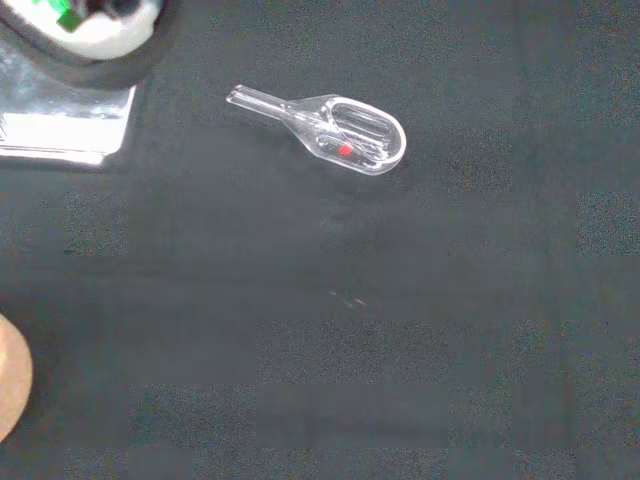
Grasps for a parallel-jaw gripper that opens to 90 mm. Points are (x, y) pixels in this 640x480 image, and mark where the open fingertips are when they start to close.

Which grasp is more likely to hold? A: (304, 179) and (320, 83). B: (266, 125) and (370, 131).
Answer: A

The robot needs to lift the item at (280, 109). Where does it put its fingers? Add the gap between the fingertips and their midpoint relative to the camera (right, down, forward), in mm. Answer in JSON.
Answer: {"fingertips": [[293, 165], [342, 93]], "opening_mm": 60, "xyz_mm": [-2, -65, 352]}

